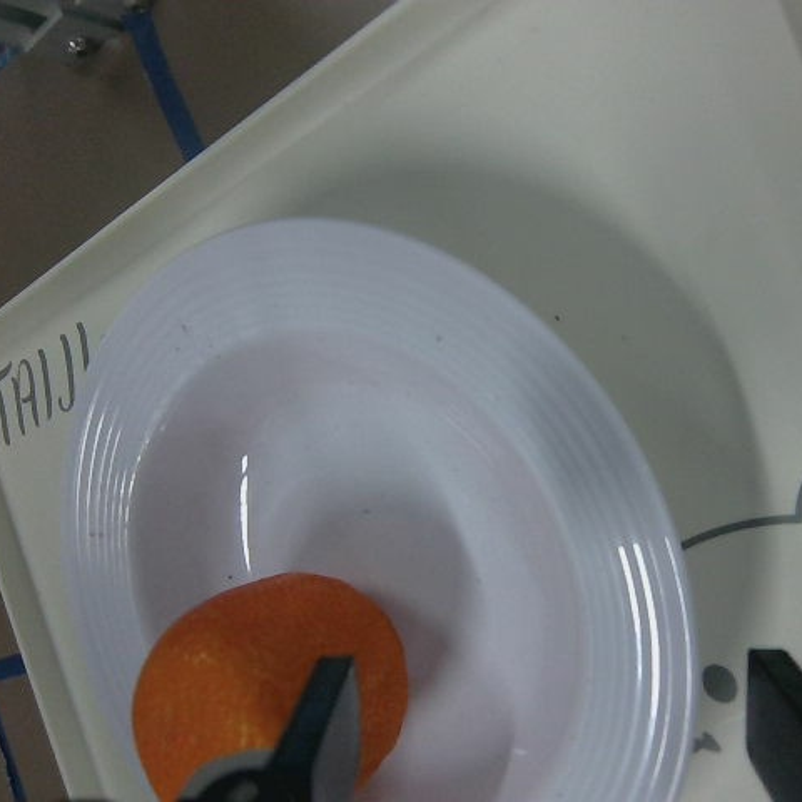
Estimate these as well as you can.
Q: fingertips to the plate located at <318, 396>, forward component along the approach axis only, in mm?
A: The plate located at <318, 396>: 90 millimeters.
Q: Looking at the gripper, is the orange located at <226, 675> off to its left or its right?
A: It's left for the orange located at <226, 675>.
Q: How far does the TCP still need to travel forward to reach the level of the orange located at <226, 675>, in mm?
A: Roughly 48 millimeters.
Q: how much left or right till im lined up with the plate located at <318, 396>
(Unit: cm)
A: 6.7 centimeters left or so.
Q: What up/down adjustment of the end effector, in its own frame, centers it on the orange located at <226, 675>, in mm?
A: The gripper should go 22 millimeters down.
